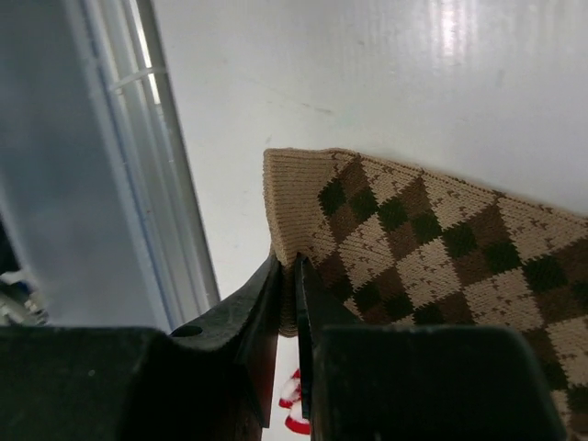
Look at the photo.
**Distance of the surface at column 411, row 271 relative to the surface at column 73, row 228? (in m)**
0.409 m

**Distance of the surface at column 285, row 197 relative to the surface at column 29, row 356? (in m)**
0.113 m

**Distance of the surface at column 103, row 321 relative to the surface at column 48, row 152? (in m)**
0.214 m

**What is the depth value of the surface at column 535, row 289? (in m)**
0.128 m

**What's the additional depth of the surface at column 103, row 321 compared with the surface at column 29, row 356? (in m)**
0.421 m

